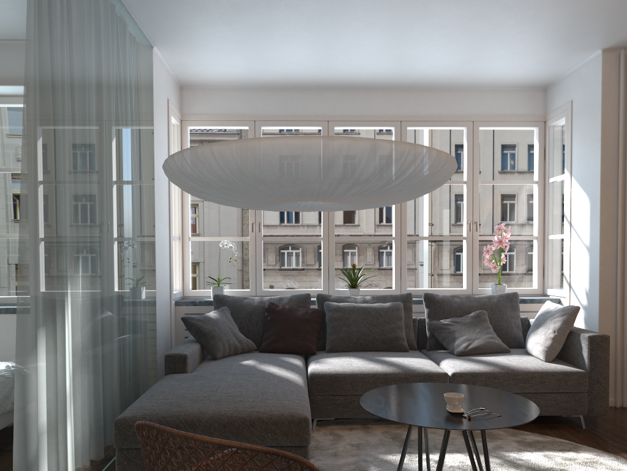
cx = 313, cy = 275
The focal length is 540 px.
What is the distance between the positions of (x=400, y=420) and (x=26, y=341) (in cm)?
159

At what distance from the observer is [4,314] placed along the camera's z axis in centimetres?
202

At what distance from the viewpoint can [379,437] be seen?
3.53 m

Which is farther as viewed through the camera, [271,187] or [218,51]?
[218,51]

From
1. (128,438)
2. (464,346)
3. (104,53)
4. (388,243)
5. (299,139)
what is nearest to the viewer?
(299,139)

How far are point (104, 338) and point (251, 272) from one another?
7.19ft

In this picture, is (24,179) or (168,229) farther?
(168,229)

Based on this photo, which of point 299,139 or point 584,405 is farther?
point 584,405

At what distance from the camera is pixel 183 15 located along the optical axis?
358 centimetres

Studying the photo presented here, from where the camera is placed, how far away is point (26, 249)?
218 cm

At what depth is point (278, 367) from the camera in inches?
145

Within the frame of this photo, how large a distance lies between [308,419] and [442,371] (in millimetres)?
1368

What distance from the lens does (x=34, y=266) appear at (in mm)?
2248

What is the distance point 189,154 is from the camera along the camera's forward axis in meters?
2.27

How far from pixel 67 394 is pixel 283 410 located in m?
1.03

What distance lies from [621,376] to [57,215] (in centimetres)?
418

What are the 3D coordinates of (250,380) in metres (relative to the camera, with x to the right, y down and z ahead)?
(-0.38, 0.63, 3.28)

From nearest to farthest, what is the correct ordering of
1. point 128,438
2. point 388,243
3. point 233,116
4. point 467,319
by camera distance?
1. point 128,438
2. point 467,319
3. point 233,116
4. point 388,243

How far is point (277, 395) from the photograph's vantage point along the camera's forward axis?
2952 millimetres

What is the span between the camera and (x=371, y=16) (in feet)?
11.9

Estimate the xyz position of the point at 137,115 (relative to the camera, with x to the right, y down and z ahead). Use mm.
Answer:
(-1204, -1098, 3704)

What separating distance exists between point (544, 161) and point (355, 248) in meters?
54.2

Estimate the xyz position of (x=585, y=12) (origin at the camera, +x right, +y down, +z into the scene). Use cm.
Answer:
(179, -174, 357)
